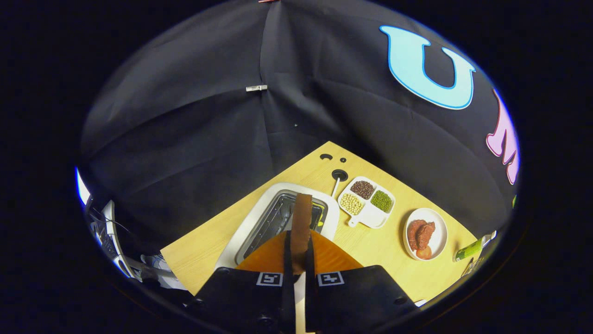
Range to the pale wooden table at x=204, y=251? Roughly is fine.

It's 27 centimetres away.

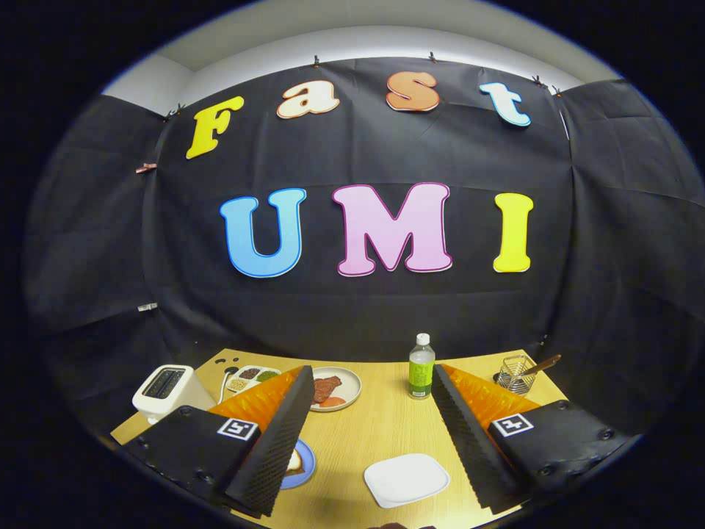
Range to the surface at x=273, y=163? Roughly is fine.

It's 76 centimetres away.

